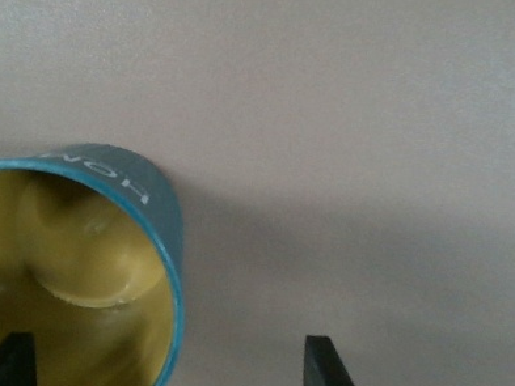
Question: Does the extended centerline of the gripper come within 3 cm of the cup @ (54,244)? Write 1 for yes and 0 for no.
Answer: 0

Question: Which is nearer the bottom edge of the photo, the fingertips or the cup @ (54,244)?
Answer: the fingertips

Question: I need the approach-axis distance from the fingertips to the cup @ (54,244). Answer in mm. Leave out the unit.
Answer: 68

